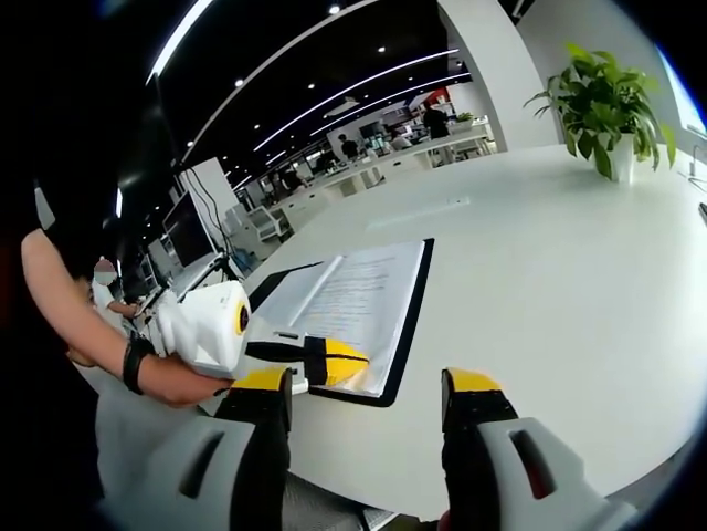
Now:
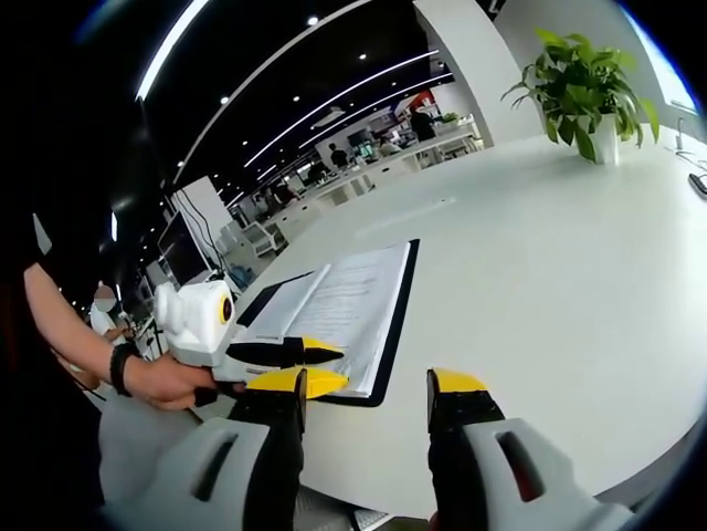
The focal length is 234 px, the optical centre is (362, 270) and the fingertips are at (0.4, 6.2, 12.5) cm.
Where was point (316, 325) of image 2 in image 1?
[326, 319]
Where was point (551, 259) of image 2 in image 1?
[565, 272]
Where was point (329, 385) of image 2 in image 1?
[340, 382]
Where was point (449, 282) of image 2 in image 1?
[464, 284]
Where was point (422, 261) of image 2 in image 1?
[437, 260]
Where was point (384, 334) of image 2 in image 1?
[398, 332]
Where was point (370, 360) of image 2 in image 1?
[383, 357]
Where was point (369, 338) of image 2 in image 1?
[382, 335]
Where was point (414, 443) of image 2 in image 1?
[427, 441]
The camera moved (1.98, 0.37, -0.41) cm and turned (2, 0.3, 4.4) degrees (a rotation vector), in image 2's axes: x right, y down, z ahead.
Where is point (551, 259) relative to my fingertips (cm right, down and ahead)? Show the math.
In image 1: (565, 272)
Lens distortion: too large to triangulate
Depth by eye: about 21.2 cm
Right of the camera: about 22.6 cm
Down from the camera: about -1.3 cm
Offset = (right, down, depth) - fingertips = (22.6, -1.3, 21.2) - (0.4, 6.2, 12.5) = (22.2, -7.5, 8.7) cm
Between the fingers? no
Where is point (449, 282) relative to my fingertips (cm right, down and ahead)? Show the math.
In image 1: (464, 284)
Lens distortion: too large to triangulate
Depth by eye: about 28.4 cm
Right of the camera: about 11.0 cm
Down from the camera: about 1.5 cm
Offset = (right, down, depth) - fingertips = (11.0, 1.5, 28.4) - (0.4, 6.2, 12.5) = (10.6, -4.7, 15.9) cm
Between the fingers? no
